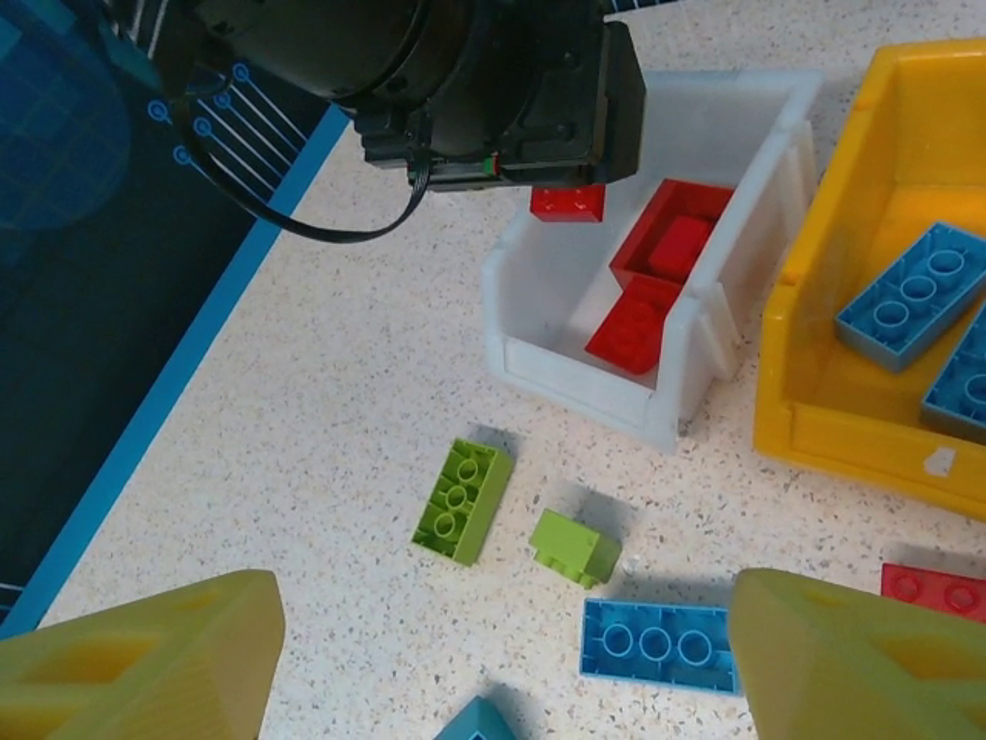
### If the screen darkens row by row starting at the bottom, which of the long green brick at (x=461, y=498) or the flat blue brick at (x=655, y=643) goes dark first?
the flat blue brick

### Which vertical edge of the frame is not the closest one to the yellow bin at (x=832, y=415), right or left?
left

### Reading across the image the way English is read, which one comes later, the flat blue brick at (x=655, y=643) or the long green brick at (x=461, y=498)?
the flat blue brick

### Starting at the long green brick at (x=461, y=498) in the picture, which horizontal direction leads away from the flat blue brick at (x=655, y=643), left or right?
left

